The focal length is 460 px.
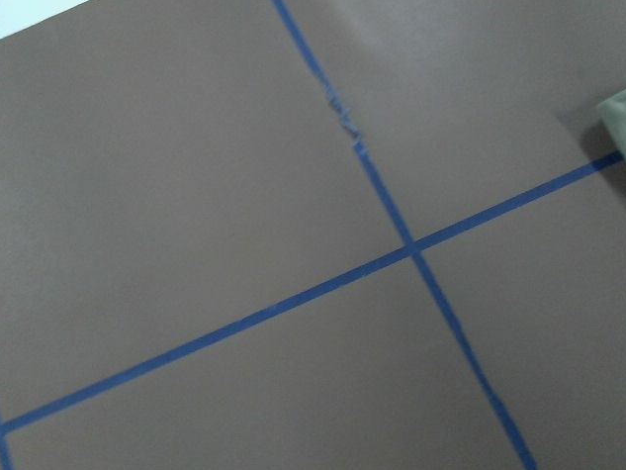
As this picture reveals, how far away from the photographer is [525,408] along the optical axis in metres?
0.365

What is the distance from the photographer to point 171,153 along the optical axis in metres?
0.448

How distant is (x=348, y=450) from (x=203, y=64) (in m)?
0.388

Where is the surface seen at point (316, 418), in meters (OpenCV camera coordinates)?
(0.003, 0.150, 0.377)

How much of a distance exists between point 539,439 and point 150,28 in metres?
0.532

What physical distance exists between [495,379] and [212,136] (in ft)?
1.100

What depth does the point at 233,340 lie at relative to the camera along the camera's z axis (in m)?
0.399

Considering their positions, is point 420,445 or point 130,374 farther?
point 130,374

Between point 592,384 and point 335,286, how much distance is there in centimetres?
22.0

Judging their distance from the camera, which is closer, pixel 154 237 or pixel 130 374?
pixel 130 374

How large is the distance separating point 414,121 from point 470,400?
0.251 meters

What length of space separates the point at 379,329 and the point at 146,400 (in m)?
0.208

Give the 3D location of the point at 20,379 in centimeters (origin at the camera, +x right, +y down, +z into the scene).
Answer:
(-26.0, 12.9, 40.7)

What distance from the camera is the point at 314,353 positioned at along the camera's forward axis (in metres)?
0.390

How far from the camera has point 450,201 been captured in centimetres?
41.1

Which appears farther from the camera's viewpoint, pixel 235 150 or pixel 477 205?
pixel 235 150

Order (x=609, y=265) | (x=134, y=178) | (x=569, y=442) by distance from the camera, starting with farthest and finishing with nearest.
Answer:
(x=134, y=178)
(x=609, y=265)
(x=569, y=442)

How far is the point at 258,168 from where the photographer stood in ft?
1.431

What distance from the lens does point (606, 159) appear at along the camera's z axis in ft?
1.333

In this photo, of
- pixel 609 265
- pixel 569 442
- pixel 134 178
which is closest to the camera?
pixel 569 442

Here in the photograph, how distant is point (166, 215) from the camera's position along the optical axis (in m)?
0.433

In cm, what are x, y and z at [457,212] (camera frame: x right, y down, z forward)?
(12.8, -2.0, 40.8)

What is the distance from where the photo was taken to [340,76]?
453 millimetres
